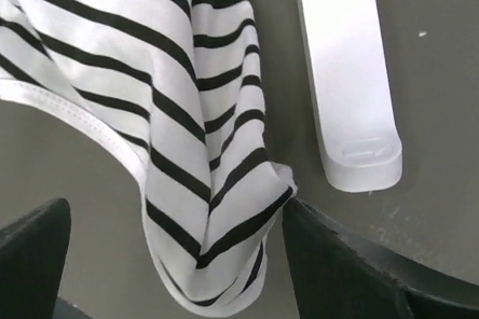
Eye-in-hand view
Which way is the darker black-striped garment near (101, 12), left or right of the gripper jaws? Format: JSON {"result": "left"}
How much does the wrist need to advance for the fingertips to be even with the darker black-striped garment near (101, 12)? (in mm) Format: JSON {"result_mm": 74}
